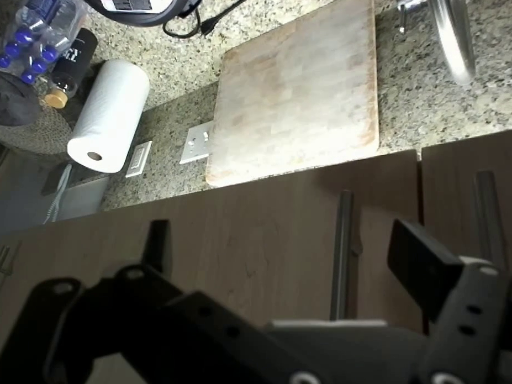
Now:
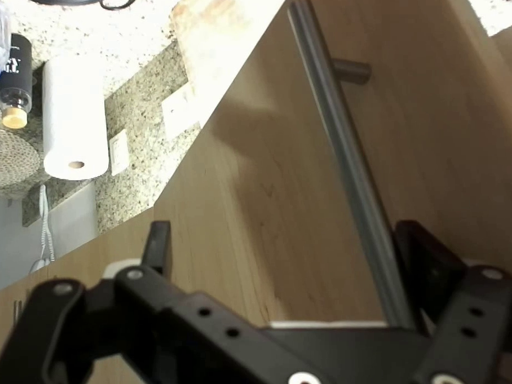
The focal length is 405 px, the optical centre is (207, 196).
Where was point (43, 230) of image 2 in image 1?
[54, 203]
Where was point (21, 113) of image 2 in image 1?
[63, 96]
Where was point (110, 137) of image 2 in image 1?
[137, 143]
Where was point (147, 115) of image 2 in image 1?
[174, 136]
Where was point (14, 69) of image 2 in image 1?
[72, 58]
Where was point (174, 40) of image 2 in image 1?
[219, 78]
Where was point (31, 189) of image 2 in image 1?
[59, 164]
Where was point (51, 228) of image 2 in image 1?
[61, 204]
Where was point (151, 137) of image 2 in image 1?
[169, 155]
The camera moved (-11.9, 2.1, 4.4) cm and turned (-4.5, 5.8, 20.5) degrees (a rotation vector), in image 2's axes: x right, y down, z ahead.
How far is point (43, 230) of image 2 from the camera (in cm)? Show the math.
In image 1: (54, 203)
Lens distortion: small
With the camera's turn undone = (54, 203) rotated by (4.5, -5.8, -20.5) degrees = (14, 234)
Shift in x = 14 − 43 = -29 px
Pixels from centre = 14 − 207 = -193 px
Depth = (focal length × move right − pixels from centre × move ahead) / shift = (405 × (-11.9) − (-193) × 4.4) / (-29) = (-4819.5 − (-849.2)) / (-29) = -3970.3 / (-29) = 136.9 cm
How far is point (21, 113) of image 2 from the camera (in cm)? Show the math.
In image 1: (63, 96)
Lens distortion: small
With the camera's turn undone = (63, 96) rotated by (4.5, -5.8, -20.5) degrees = (-21, 125)
Shift in x = -21 − 21 = -42 px
Pixels from centre = -21 − 207 = -228 px
Depth = (focal length × move right − pixels from centre × move ahead) / shift = (405 × (-11.9) − (-228) × 4.4) / (-42) = (-4819.5 − (-1003.2)) / (-42) = -3816.3 / (-42) = 90.9 cm
